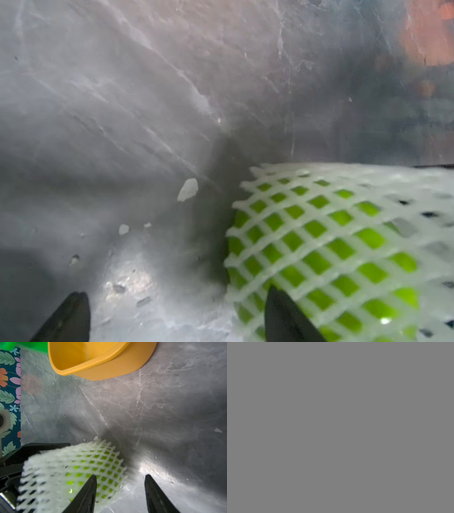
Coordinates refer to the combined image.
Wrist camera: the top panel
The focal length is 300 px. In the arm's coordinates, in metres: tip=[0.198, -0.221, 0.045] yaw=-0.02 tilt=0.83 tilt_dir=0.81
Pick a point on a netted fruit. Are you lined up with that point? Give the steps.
Netted fruit: pixel (346, 261)
Where the gripper would land if lowered straight down: (133, 276)
Offset right in the image ≈ 0.056 m
Offset up in the image ≈ 0.009 m
Image right, in the arm's axes = (cos(yaw), sin(yaw)) = (cos(-0.02), sin(-0.02)) = (1.000, -0.020)
Image up, in the arm's axes = (-sin(yaw), cos(yaw)) = (0.020, 1.000)
Move = offset right × image right + offset up × image up = 0.056 × (1.000, -0.020) + 0.009 × (0.020, 1.000) = (0.056, 0.008) m
Goal = tip + move = (0.198, -0.221) + (0.056, 0.008) = (0.254, -0.213) m
Length of the move = √(0.056² + 0.008²) = 0.057 m
Lined up (within 0.02 m)? 0.057 ≥ 0.02, so no
